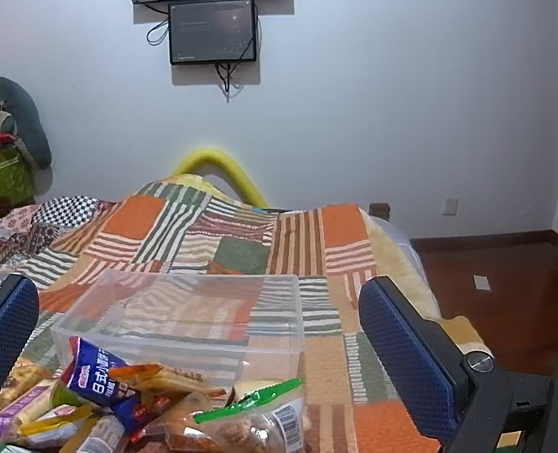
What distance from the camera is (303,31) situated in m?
1.58

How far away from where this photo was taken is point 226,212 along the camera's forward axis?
1.04 meters

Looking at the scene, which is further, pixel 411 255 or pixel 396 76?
pixel 396 76

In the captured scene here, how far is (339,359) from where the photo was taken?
42.9 cm

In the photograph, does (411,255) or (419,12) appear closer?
(411,255)

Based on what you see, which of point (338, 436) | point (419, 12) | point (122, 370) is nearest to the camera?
point (122, 370)

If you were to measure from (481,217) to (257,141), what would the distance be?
1.33 metres

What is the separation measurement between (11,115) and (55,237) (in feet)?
3.03

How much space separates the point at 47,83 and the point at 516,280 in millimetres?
2627

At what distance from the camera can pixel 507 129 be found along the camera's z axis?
1.78 meters

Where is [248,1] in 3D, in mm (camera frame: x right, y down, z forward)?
(-94, -971, 1459)

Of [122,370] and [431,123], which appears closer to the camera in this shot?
[122,370]

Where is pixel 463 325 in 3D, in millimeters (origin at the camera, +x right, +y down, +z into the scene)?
(274, 149, 503)

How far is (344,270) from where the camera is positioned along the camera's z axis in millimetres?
766

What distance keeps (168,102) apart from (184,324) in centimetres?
144.2

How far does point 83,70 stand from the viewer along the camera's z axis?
160.0 centimetres

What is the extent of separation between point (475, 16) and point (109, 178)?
6.861 feet

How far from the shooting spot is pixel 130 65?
160.9 cm

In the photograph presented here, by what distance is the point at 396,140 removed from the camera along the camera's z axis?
1.79m

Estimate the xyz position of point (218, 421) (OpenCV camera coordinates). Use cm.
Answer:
(-3.5, 13.5, 23.7)

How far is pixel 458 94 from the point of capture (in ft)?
5.59

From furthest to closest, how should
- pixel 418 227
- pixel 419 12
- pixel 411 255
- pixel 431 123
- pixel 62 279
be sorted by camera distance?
pixel 418 227, pixel 431 123, pixel 419 12, pixel 411 255, pixel 62 279

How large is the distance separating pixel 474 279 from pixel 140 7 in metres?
2.09
